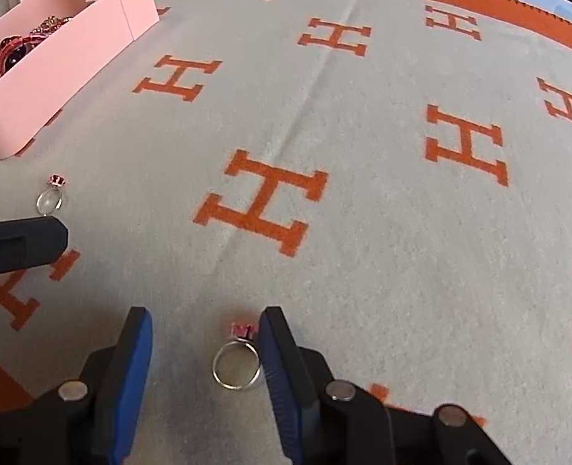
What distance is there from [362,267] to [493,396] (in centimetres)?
7.1

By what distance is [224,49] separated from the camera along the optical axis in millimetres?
233

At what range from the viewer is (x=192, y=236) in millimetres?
153

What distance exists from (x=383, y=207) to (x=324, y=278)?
4.2cm

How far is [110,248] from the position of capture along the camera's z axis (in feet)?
0.492

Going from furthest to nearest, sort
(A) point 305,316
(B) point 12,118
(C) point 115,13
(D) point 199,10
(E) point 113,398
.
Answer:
(D) point 199,10 > (C) point 115,13 > (B) point 12,118 > (A) point 305,316 > (E) point 113,398

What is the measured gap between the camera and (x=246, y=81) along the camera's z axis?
0.210 metres

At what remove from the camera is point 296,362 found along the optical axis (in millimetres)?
92

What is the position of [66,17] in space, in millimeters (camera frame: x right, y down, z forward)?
(-185, -193, 260)

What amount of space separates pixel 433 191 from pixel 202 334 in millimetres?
114

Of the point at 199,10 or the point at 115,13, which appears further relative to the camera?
the point at 199,10

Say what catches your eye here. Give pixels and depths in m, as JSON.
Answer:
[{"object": "pink stone", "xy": [238, 360], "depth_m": 0.125}]

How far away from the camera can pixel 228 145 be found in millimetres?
181

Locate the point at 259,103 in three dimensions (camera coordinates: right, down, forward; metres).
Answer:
(-0.013, -0.069, 0.198)

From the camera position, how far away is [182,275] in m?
0.143

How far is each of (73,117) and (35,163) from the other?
0.133 feet

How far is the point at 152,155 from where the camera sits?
17.9 centimetres

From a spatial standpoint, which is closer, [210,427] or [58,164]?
[210,427]
